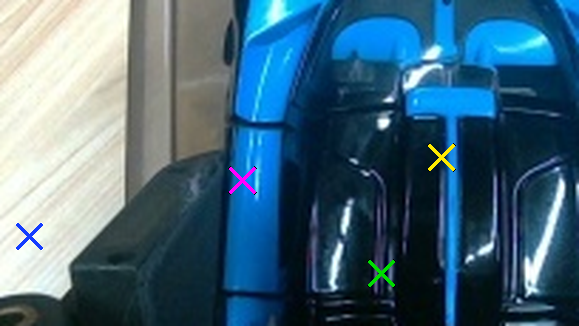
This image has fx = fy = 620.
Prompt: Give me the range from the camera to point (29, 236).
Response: 269 millimetres

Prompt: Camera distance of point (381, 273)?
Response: 78 millimetres

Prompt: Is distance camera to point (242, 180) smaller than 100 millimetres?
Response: yes

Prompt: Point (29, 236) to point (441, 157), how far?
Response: 230 millimetres

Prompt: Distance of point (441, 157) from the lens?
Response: 78 millimetres

